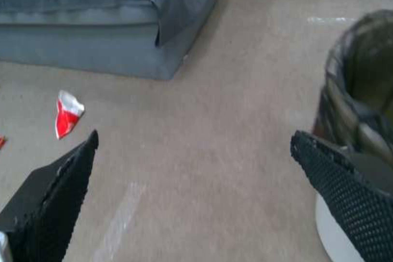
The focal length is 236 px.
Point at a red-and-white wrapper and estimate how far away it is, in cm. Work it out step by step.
Pixel: (66, 113)
Edge pixels: (57, 114), (81, 116)
Apparent span = √((81 - 57)² + (116 - 114)²) = 24 px
True span ≈ 8.9 cm
Distance from the camera = focal length · true span / apparent span = 236 · 8.9 / 24 = 87.5 cm
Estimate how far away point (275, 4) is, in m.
1.023
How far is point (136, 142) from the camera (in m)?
0.703
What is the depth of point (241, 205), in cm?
51.3
